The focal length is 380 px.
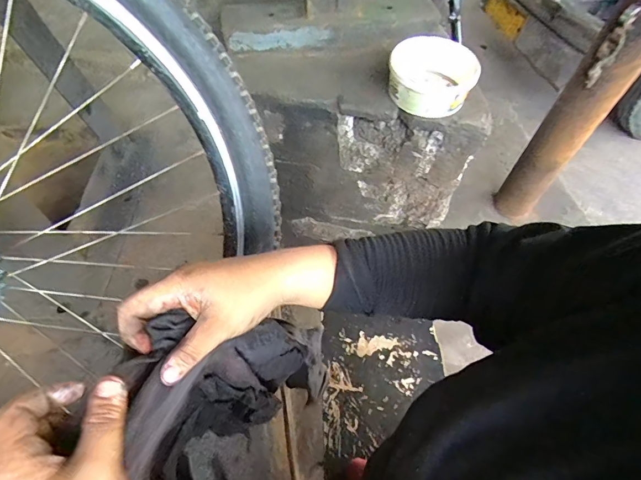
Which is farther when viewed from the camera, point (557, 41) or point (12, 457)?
point (557, 41)

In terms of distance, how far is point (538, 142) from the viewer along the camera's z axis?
47.52 inches

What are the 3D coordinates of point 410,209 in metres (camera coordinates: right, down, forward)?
(0.270, -0.092, 1.150)

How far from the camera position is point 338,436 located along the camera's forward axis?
2.563 feet

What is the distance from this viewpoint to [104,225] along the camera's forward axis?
69.9cm

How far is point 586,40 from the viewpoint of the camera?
4.900 feet

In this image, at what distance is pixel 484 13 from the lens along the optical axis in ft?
6.998

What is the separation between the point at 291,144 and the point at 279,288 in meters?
0.798

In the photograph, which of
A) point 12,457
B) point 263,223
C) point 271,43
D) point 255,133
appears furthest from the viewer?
point 271,43

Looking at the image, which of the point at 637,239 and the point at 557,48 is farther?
the point at 557,48

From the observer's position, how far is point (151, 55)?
36.0 cm

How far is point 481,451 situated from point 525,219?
4.924 ft

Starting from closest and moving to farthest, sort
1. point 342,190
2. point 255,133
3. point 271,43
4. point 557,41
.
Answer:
point 255,133
point 271,43
point 342,190
point 557,41

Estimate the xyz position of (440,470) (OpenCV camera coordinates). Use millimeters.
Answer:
(71, 136, 227)

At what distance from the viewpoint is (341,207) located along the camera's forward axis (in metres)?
1.211

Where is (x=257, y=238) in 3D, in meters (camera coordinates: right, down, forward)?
(-0.077, -0.003, 0.466)

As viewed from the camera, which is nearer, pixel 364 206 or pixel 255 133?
pixel 255 133

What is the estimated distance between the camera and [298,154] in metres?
1.065

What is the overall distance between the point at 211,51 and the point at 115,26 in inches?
3.26

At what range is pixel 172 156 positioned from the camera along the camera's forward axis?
82.6 centimetres

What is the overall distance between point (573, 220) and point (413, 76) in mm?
1106

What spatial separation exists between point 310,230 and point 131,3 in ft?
3.368

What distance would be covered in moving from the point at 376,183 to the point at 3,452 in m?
0.984
